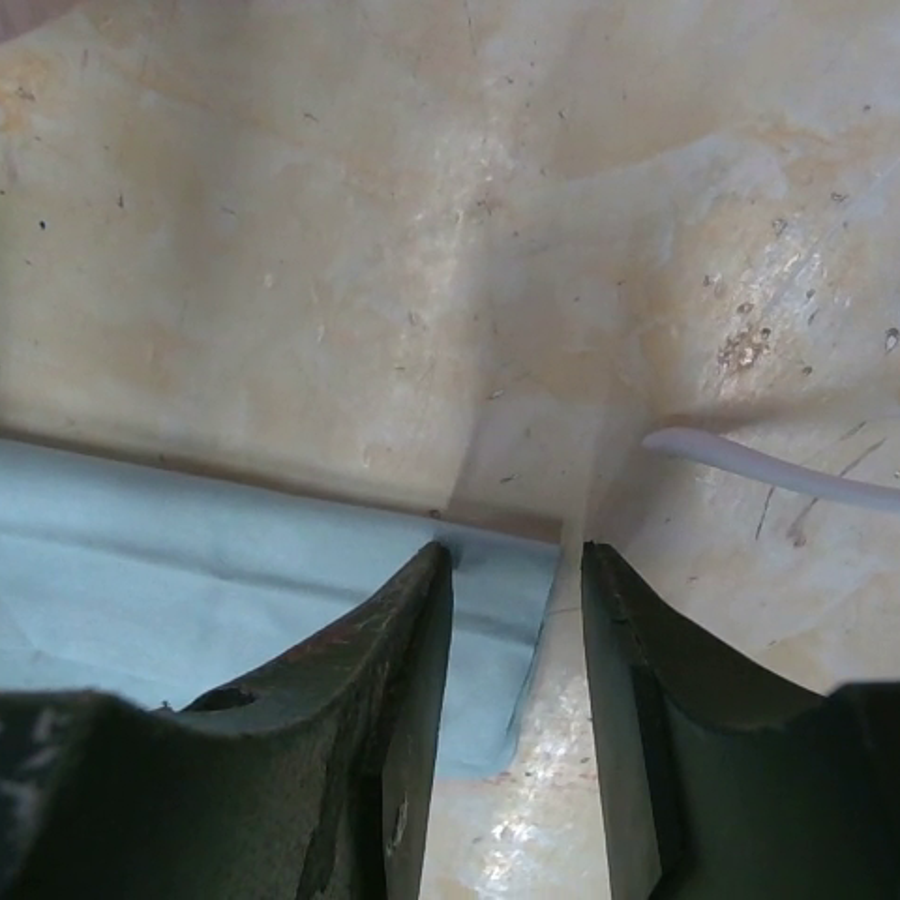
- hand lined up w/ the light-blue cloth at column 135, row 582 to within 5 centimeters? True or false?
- False.
